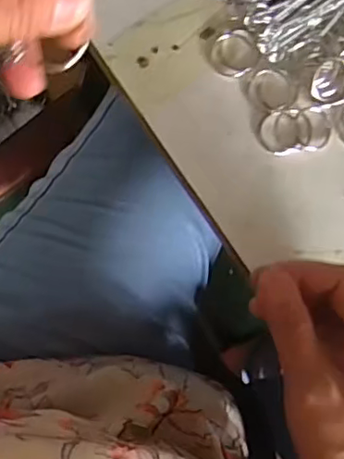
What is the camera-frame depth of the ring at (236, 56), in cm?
33.2
